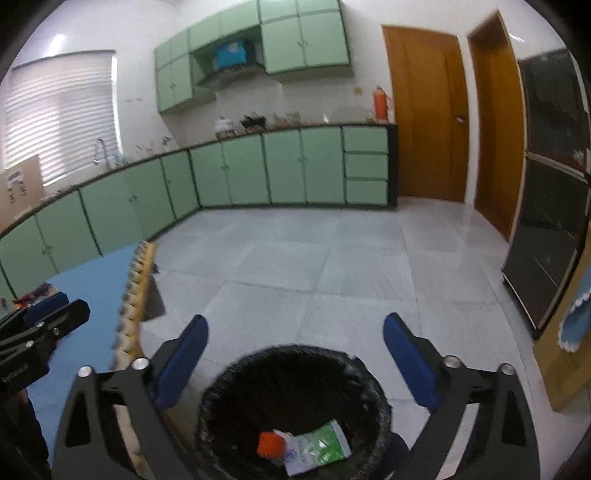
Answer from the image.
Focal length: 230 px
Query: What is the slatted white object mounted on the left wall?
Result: A window blind
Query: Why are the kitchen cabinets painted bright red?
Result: The kitchen cabinets are not red; they are light green.
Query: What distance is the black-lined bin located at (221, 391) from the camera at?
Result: 0.37 meters
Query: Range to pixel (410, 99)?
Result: 1.73 meters
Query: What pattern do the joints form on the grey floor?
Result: A grid of tiles
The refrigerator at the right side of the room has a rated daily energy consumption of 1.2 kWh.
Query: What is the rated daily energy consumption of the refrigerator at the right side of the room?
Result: The refrigerator has a rated daily energy consumption of 1.2 kWh.
